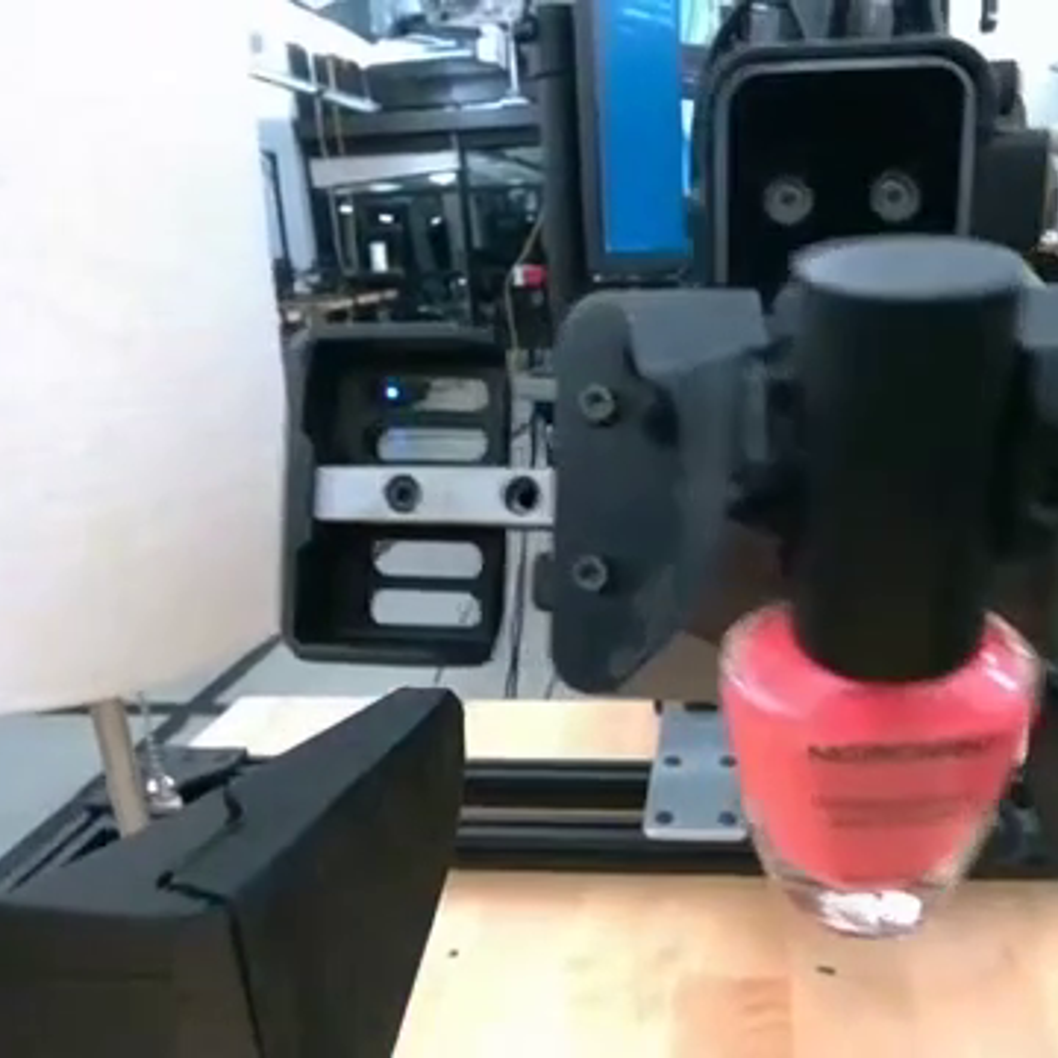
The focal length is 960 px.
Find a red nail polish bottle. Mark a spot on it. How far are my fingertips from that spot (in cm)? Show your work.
Where the fingertips would meet: at (743, 705), depth ~ 11.0 cm
Red nail polish bottle: at (886, 747), depth ~ 8.0 cm
Forward = object depth - fingertip depth = 8.0 - 11.0 = -3.0 cm
Right of the fingertips ~ 0.9 cm
Down from the fingertips ~ -0.1 cm
Straight-line distance = sqrt(forward**2 + right**2 + down**2) = sqrt((-3.0)**2 + 0.9**2 + (-0.1)**2) = 3.1 cm
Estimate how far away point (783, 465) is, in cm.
8.0
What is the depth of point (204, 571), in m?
0.299
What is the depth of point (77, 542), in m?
0.273
